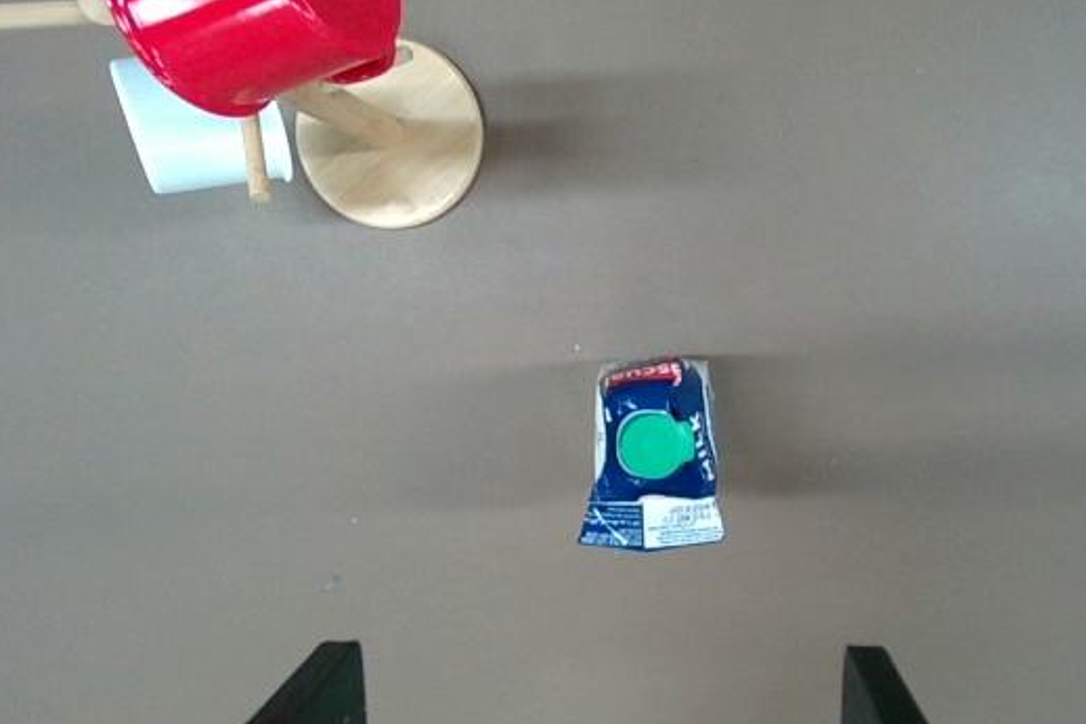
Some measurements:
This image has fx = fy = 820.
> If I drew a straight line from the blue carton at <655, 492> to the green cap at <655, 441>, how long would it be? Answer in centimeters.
2.5
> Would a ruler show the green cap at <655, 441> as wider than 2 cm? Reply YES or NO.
YES.
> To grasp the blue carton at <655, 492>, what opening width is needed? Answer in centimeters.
5.8
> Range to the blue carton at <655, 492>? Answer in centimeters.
38.7
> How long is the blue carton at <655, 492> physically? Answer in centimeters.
9.4
